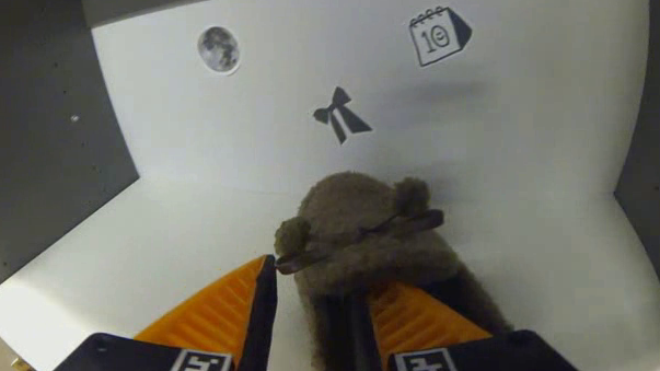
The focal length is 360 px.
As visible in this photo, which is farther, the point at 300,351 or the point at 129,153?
the point at 129,153

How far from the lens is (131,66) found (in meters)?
0.280

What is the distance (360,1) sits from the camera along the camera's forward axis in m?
0.200

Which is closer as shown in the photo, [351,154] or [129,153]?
[351,154]

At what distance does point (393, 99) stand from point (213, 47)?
0.151m

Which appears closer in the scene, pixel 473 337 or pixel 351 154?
pixel 473 337

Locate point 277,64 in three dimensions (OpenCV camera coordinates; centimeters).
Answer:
(-4.0, -10.3, 24.5)

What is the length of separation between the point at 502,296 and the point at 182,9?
1.117 ft

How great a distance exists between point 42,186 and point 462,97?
373 millimetres

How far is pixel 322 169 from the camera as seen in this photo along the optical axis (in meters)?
0.295

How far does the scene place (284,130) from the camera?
281 millimetres

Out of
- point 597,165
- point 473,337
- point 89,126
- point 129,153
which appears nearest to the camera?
point 473,337

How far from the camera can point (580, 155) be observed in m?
0.226

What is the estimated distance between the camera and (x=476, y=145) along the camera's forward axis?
0.245 meters

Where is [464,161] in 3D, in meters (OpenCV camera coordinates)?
(0.104, -0.017, 0.256)

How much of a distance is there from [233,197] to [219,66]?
0.143m

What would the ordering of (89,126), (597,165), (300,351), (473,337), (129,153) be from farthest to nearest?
(129,153), (89,126), (597,165), (300,351), (473,337)

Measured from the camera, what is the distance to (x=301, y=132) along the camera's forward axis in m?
0.279

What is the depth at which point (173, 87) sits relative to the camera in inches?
11.15

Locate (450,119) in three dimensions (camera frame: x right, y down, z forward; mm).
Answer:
(88, -51, 238)

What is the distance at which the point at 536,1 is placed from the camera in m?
0.168

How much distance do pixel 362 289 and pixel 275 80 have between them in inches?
7.67

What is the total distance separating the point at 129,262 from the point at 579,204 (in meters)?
0.379
